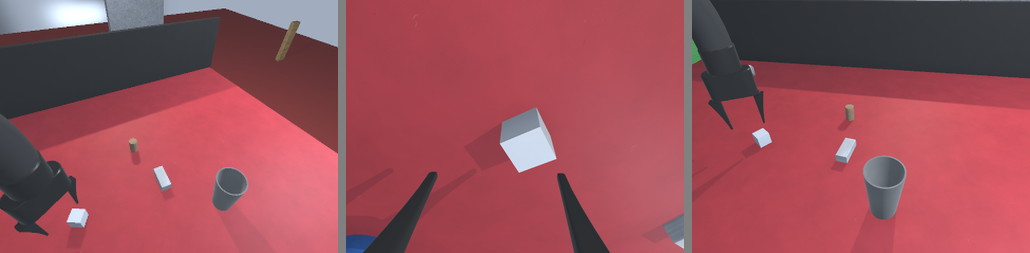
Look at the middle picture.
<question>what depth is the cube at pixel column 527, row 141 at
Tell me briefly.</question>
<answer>14.4 cm.</answer>
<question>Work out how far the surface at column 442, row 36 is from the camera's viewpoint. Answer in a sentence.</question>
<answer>I'd say 13.8 cm.</answer>
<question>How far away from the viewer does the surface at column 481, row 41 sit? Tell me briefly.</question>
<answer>13.9 cm from the camera.</answer>
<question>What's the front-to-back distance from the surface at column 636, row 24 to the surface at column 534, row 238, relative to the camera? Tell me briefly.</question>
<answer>About 12.6 cm.</answer>
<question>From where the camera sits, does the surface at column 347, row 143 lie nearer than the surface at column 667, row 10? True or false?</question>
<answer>False</answer>
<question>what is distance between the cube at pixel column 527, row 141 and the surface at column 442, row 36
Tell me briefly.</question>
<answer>Straight line: 9.3 cm.</answer>
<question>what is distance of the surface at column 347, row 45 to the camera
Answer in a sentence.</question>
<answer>The depth is 14.1 cm.</answer>
